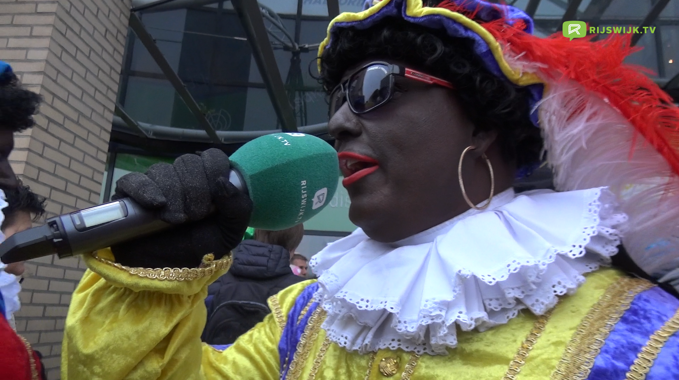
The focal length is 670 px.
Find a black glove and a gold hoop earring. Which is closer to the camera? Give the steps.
Black glove: pixel (186, 209), depth ~ 61.0 cm
Gold hoop earring: pixel (463, 183), depth ~ 69.8 cm
Depths: 61.0 < 69.8
Closer to the camera: black glove
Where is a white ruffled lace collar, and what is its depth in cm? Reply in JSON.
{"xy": [464, 269], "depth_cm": 62.5}
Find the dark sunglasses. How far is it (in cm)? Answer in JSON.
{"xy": [375, 86], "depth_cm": 70.6}
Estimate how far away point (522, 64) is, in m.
0.68
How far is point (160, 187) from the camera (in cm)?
59.7
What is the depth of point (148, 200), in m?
0.58
